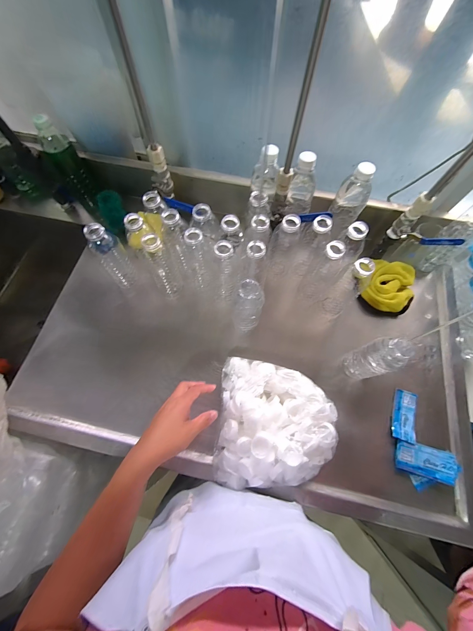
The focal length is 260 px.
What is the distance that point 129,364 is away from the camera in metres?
0.559

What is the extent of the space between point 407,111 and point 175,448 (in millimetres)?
1473

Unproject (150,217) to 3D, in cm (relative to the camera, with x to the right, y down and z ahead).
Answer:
(-17.7, -20.2, 52.8)

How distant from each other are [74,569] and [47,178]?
0.753m

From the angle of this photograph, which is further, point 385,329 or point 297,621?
point 385,329

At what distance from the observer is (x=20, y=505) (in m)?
0.398

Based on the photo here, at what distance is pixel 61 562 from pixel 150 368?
0.312 meters

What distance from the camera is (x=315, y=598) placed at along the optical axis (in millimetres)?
190

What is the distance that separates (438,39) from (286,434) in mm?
1385

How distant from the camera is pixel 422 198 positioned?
17.58 inches

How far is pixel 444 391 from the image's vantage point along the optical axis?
20.51 inches

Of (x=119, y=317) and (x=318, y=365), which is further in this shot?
(x=119, y=317)

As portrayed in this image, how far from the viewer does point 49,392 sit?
21.08 inches

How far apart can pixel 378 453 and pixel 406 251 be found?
0.442 metres

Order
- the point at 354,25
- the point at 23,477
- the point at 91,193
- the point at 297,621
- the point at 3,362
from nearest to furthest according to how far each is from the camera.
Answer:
the point at 297,621
the point at 23,477
the point at 91,193
the point at 3,362
the point at 354,25

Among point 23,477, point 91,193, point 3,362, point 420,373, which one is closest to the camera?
point 23,477

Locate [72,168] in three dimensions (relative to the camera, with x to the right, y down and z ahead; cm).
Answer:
(-38.2, -34.4, 60.1)

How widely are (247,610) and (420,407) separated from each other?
471mm

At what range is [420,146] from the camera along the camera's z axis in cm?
107.3

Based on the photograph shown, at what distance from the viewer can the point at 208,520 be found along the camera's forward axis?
300mm

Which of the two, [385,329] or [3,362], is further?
[3,362]

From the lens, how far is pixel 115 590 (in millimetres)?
223

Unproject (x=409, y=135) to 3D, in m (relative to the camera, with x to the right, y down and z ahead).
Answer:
(0.735, -0.768, 1.094)
